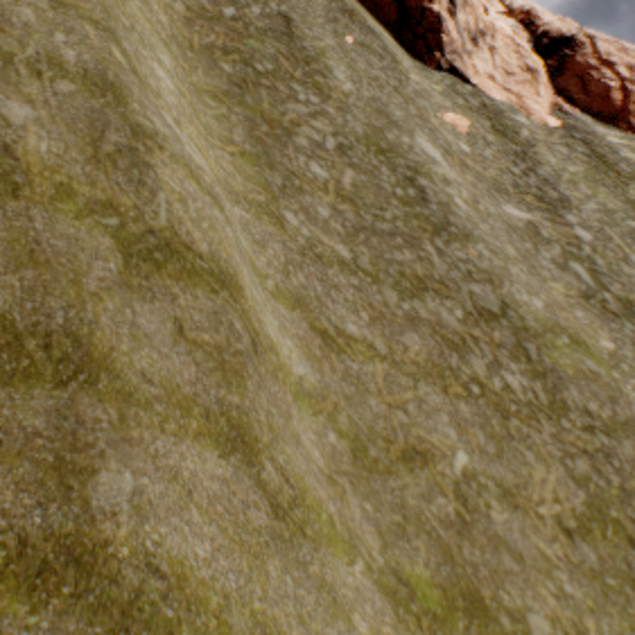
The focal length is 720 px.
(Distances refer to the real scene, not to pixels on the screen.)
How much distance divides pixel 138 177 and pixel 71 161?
1594mm

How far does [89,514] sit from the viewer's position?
1041cm

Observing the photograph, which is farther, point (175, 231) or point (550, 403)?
point (550, 403)

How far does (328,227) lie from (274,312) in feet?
20.5

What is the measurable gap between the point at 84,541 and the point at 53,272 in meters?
4.63

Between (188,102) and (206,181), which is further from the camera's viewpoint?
(188,102)

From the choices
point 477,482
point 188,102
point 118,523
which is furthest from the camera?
point 188,102

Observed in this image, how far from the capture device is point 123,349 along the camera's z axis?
12.5m

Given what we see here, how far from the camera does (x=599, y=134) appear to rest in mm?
45565

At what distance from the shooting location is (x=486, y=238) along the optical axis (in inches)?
1126

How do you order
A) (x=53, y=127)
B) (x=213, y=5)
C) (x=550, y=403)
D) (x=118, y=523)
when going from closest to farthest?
(x=118, y=523)
(x=53, y=127)
(x=550, y=403)
(x=213, y=5)

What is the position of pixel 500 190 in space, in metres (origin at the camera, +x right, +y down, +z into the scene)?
(8.32, -6.09, 34.18)

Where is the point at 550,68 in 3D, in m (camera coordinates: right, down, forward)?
(15.66, -17.09, 48.93)

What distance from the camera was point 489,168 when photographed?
35.2 metres

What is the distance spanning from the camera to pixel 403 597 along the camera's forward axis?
16.0 meters

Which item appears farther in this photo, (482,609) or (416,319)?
(416,319)

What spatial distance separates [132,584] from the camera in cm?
1012

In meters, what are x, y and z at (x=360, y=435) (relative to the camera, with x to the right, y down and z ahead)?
(0.90, 2.57, 18.20)

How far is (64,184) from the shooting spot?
1358 centimetres

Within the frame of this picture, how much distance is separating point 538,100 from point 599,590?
103 feet

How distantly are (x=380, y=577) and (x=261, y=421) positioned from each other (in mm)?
3946

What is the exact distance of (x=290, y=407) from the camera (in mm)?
16135

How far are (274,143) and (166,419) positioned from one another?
15003 millimetres
